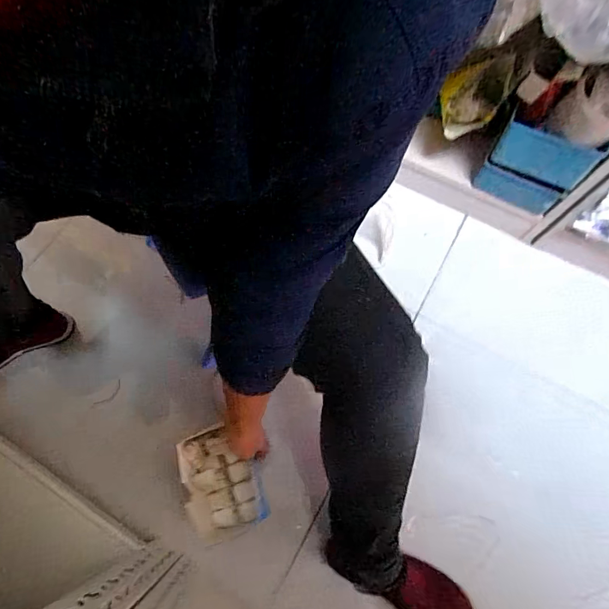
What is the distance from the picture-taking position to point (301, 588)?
644mm

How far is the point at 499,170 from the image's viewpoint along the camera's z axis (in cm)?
89.4

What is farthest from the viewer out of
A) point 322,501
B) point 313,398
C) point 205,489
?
point 313,398

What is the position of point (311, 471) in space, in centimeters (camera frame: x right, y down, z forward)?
(0.8, 31.9, 75.5)

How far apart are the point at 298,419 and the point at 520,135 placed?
2.200ft

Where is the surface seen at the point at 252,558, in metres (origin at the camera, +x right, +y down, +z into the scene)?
(-0.091, 0.432, 0.650)

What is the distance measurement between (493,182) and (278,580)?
86.8 cm

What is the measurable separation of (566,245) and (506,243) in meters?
0.158

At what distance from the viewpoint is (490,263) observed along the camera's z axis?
105.6cm

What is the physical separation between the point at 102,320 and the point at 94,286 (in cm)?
7.4

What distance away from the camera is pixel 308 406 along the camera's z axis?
2.636 feet

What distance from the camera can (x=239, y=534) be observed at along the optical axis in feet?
2.146

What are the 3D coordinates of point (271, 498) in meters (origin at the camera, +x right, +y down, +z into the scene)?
(-0.065, 0.359, 0.718)

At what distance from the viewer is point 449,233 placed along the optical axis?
1.004 m

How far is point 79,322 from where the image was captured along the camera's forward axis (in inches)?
31.45

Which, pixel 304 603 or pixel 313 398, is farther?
pixel 313 398

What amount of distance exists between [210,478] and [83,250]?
20.84 inches

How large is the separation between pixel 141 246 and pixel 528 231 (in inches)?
32.99

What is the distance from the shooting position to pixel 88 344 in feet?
2.643

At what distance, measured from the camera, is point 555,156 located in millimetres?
840

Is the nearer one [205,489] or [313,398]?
[205,489]

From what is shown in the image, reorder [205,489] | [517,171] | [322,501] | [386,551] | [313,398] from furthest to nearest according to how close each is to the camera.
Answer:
1. [517,171]
2. [313,398]
3. [322,501]
4. [205,489]
5. [386,551]
